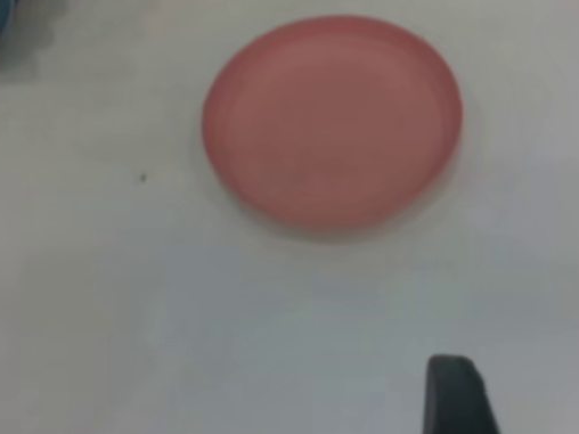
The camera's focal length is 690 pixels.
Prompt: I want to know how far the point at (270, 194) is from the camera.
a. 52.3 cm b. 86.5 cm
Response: a

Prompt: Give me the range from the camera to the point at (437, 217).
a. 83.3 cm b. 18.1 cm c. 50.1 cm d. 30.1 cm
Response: c

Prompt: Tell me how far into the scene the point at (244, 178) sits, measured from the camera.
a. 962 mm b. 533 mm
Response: b

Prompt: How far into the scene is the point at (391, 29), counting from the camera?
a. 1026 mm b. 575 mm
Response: b

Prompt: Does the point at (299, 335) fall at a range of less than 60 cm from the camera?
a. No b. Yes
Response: b

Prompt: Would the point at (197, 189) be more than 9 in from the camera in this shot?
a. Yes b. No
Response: a

